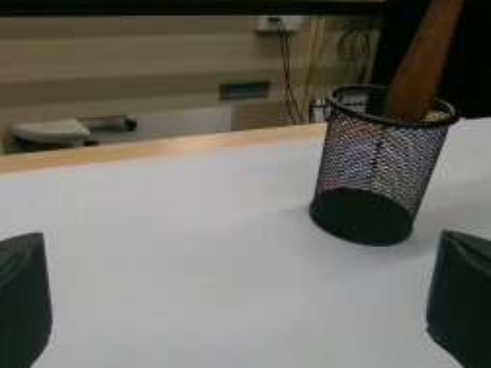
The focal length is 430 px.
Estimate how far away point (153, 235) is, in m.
0.32
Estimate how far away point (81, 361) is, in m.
0.22
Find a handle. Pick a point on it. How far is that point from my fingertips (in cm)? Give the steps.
Where the fingertips would meet: at (228, 253), depth ≈ 11.4 cm
Handle: at (423, 53), depth ≈ 28.2 cm
Forward = object depth - fingertip depth = 28.2 - 11.4 = 16.8 cm
Right of the fingertips ≈ 14.5 cm
Down from the fingertips ≈ -12.2 cm
Distance = √(forward² + right² + down²) = √(16.8² + 14.5² + (-12.2)²) = 25.3 cm
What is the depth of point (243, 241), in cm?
32.2
